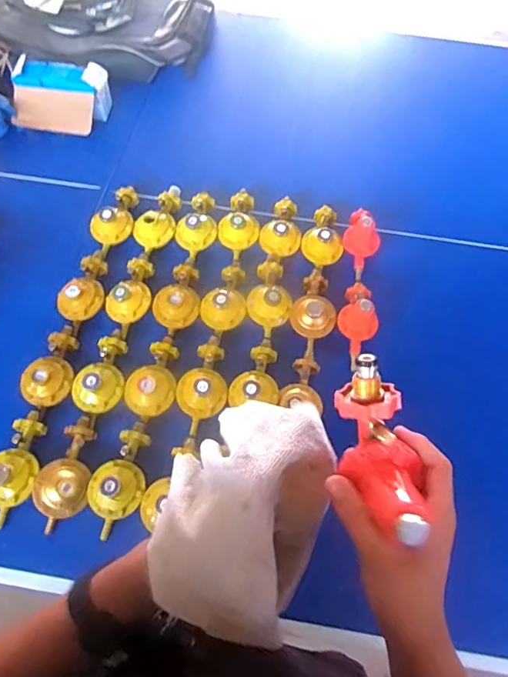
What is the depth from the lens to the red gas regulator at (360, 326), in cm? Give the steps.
Edges: (359, 282), (352, 369)
Physical size across the view ≈ 15.6 cm
Size in pixels = √((359 − 352)² + (369 − 282)²) = 87 px
Focal length ≈ 490 px
Distance from the camera = focal length × physical size / size in pixels = 490 × 15.6 / 87 = 87.9 cm
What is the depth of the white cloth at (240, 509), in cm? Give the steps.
Edges: (302, 403), (227, 642)
Physical size across the view ≈ 20.8 cm
Size in pixels = √((302 − 227)² + (642 − 403)²) = 250 px
Distance from the camera = focal length × physical size / size in pixels = 490 × 20.8 / 250 = 40.8 cm
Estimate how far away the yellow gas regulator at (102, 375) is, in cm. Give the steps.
Edges: (121, 331), (74, 405)
Physical size across the view ≈ 14.9 cm
Size in pixels = √((121 − 74)² + (405 − 331)²) = 88 px
Distance from the camera = focal length × physical size / size in pixels = 490 × 14.9 / 88 = 83.0 cm
